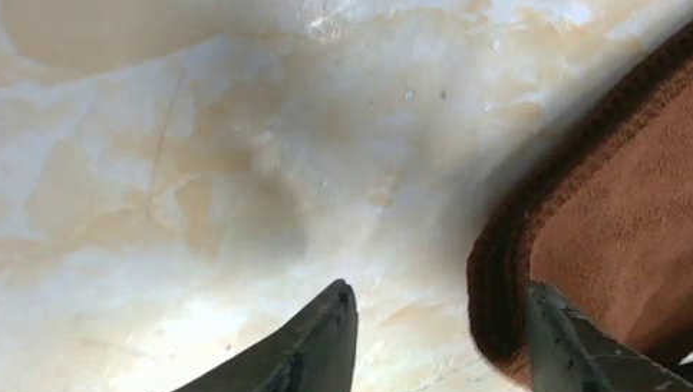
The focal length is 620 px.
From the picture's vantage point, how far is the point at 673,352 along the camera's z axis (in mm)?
250

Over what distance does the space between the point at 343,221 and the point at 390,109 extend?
3.2cm

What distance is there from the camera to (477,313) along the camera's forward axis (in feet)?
0.581

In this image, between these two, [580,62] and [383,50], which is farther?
[580,62]

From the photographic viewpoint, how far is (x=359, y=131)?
14.8 centimetres

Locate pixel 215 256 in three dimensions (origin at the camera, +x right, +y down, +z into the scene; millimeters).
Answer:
(-30, 14, 152)

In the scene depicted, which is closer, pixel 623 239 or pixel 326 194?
pixel 326 194

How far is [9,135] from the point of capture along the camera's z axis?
122 mm

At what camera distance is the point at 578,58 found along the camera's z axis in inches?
6.35

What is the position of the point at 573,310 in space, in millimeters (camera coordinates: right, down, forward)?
(45, 23, 116)

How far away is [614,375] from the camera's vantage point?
0.275 ft

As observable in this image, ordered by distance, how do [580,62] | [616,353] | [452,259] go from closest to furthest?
[616,353] < [580,62] < [452,259]

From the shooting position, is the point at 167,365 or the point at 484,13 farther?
the point at 167,365

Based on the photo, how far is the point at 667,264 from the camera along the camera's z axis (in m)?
0.210

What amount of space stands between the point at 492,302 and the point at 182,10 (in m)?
0.111

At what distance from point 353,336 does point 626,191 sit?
9.8 cm

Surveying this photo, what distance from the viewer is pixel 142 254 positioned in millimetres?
145

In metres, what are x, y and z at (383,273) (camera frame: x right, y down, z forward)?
(0.011, 0.022, 0.177)

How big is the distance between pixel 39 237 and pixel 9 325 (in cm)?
2.3

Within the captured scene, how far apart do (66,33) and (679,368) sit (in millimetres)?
234

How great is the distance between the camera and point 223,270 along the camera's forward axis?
0.511ft

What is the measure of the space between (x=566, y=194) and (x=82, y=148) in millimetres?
121

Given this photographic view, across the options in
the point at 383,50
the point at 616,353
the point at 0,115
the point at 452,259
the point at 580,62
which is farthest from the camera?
the point at 452,259
